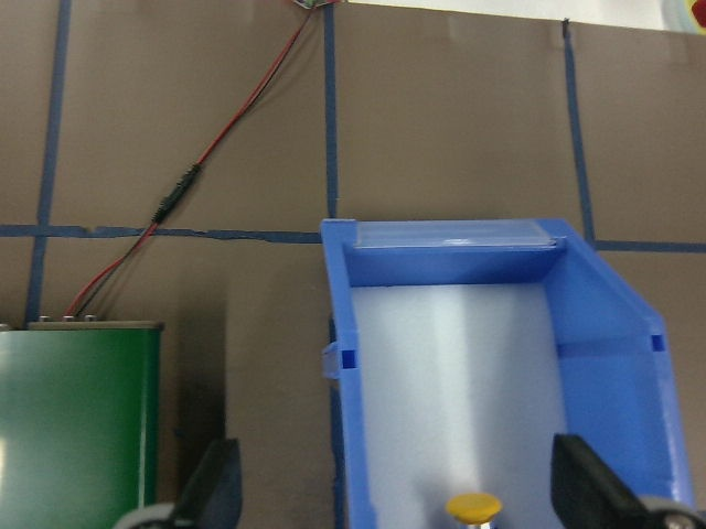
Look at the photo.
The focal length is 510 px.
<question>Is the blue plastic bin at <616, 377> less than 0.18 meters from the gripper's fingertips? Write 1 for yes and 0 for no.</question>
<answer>0</answer>
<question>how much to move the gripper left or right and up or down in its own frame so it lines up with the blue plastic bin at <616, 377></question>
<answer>right 0.163 meters, down 0.039 meters</answer>
